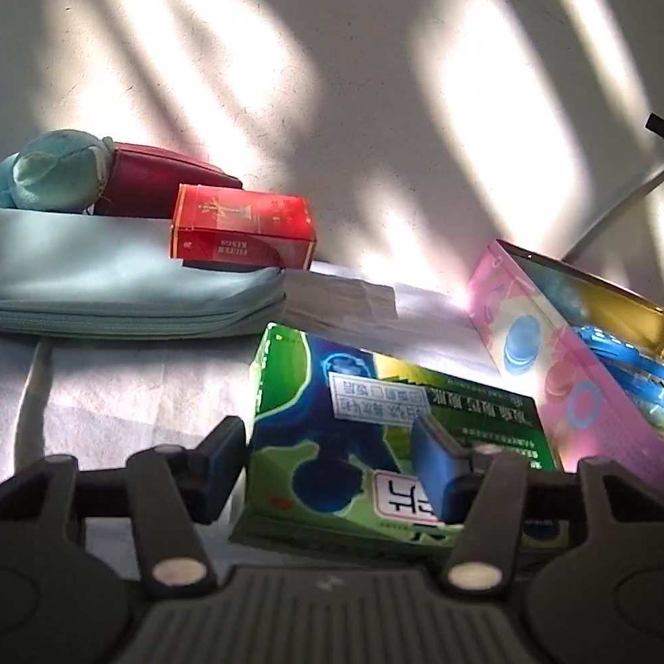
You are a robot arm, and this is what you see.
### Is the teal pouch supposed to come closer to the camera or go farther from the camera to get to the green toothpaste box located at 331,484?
closer

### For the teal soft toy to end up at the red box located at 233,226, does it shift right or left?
right

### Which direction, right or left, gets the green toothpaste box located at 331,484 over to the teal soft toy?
left

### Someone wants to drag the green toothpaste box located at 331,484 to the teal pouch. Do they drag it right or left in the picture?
left

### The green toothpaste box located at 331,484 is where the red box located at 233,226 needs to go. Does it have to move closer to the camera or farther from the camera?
closer

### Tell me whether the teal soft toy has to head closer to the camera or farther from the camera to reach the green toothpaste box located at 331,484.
closer

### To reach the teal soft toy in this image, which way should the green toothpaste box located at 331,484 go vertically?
up

